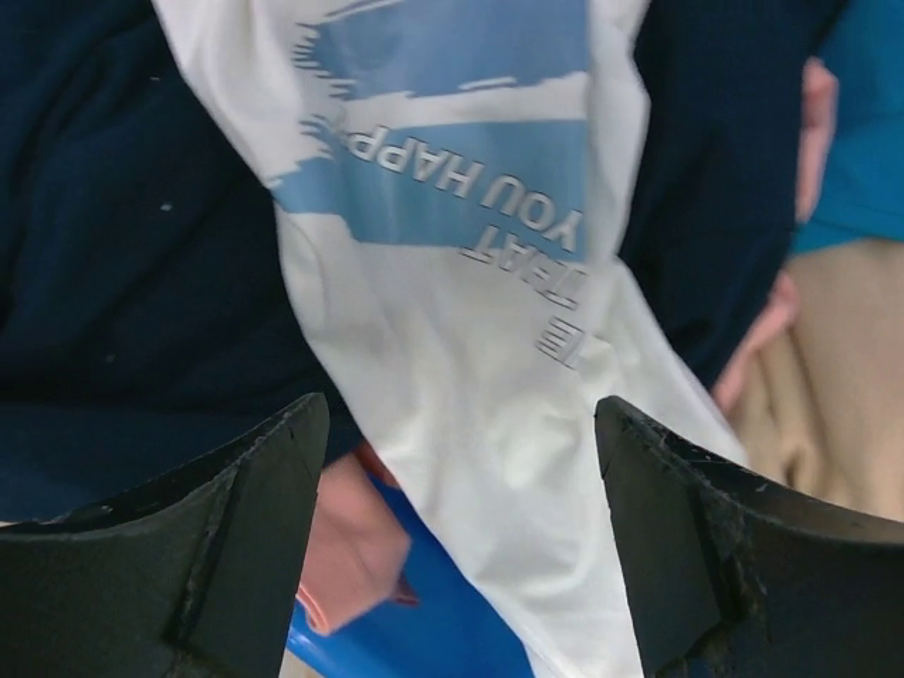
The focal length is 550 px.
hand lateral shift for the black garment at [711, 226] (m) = 0.077 right
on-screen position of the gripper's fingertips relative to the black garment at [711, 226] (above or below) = below
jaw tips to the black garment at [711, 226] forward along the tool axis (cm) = 5.6
